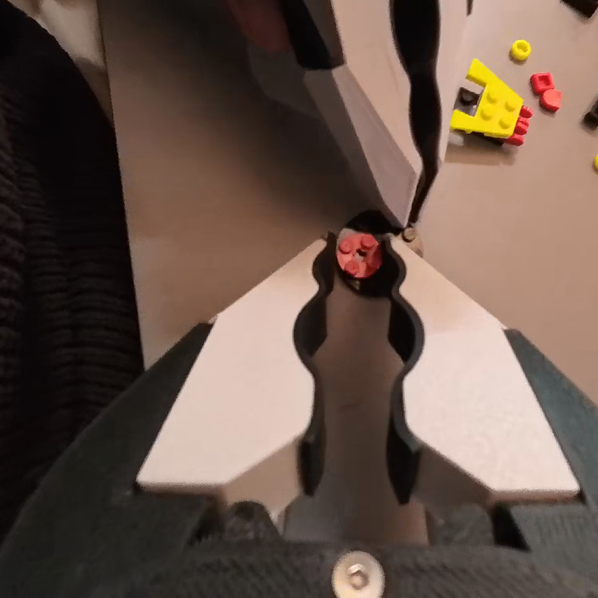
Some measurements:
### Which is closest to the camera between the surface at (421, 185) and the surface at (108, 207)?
The surface at (421, 185).

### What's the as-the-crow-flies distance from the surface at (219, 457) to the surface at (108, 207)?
125 mm.

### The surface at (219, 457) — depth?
71 mm.

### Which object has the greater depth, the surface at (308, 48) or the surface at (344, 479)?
The surface at (344, 479).

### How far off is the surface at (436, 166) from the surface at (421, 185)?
9 mm.

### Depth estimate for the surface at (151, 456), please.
73 mm.

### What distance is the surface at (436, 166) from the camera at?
133 mm.

